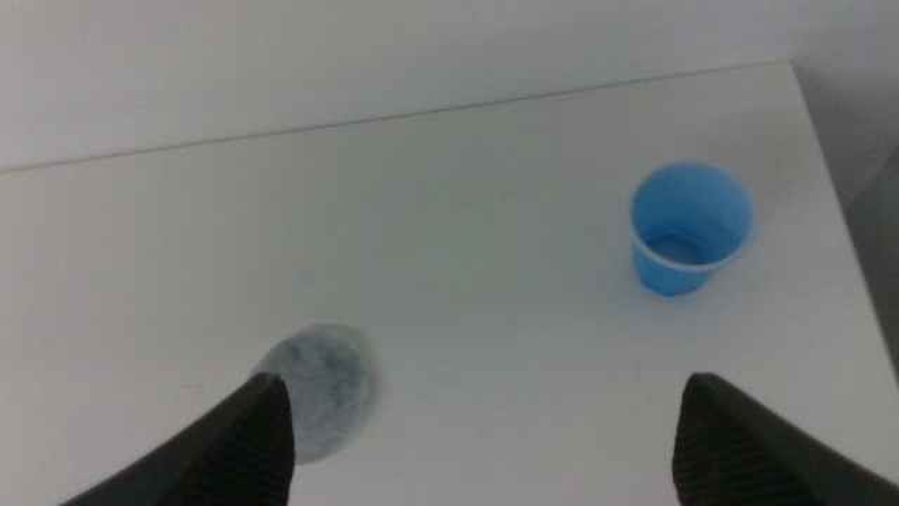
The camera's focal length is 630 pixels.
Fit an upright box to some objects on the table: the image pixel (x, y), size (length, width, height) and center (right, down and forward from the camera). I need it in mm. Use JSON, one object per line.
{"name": "blue plastic cup", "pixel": [690, 221], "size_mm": [64, 62, 79], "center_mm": [145, -5, 400]}

